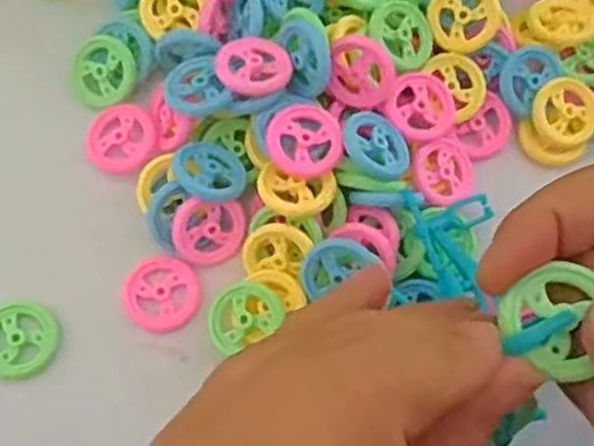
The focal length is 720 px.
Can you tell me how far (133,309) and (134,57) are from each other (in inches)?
4.22

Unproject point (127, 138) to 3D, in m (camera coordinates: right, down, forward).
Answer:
(-0.070, -0.035, 0.303)

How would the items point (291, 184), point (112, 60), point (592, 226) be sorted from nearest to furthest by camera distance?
1. point (592, 226)
2. point (291, 184)
3. point (112, 60)

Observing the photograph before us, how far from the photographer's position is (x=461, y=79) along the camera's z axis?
0.310 m

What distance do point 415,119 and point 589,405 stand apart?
0.151m

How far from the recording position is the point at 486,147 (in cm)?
31.2

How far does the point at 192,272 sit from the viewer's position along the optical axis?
11.36 inches

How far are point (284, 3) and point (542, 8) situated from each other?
11.8 cm

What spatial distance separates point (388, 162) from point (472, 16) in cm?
7.8

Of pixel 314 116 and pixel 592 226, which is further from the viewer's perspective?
pixel 314 116

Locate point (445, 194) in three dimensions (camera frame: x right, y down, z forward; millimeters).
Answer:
(62, -12, 300)

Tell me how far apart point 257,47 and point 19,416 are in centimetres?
17.5

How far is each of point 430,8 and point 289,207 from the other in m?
0.109

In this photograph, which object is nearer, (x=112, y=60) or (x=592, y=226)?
(x=592, y=226)

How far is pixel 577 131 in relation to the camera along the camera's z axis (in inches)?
12.32

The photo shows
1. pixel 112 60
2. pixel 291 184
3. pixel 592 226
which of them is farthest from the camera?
pixel 112 60

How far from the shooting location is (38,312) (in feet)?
0.918

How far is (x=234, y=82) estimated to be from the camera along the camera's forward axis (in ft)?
0.919

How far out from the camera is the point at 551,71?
1.024 ft

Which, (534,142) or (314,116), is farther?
(534,142)

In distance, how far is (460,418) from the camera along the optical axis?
0.162m

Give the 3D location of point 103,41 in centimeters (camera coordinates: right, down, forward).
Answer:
(-8.1, -7.6, 30.8)

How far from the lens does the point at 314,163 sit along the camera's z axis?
10.94 inches
